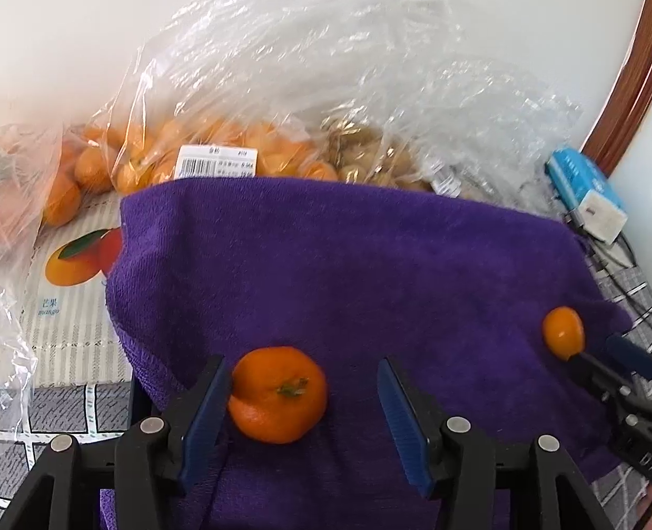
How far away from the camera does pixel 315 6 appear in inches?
7.05

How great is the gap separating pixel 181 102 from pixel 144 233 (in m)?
0.11

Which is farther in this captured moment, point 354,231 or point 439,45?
point 439,45

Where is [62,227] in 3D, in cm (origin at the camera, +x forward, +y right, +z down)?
(18.0, -19.3, -3.1)

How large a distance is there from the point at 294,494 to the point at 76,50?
1.145 ft

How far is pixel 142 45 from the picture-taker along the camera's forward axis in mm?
162

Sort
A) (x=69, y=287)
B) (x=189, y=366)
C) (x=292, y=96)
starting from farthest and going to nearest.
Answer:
(x=292, y=96) > (x=69, y=287) > (x=189, y=366)

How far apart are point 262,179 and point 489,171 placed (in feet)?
0.64

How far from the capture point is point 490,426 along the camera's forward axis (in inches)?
5.98

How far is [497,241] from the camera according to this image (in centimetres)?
23.4

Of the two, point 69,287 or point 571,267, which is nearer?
point 69,287

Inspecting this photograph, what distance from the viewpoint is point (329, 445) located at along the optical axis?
0.13 m

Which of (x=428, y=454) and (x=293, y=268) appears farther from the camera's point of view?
(x=293, y=268)

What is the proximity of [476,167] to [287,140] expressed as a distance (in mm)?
156

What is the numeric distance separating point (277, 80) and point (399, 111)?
10.2 centimetres

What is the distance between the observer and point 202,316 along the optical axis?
154 millimetres

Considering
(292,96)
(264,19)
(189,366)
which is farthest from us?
(292,96)

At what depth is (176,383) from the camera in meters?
0.12

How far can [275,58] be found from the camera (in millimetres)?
208

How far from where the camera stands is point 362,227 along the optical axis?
0.21 m

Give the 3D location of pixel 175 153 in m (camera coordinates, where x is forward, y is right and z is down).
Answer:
(0.197, -0.102, -0.078)

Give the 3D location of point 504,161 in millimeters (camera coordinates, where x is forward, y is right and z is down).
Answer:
(307, 199, -115)

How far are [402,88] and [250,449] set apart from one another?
280mm
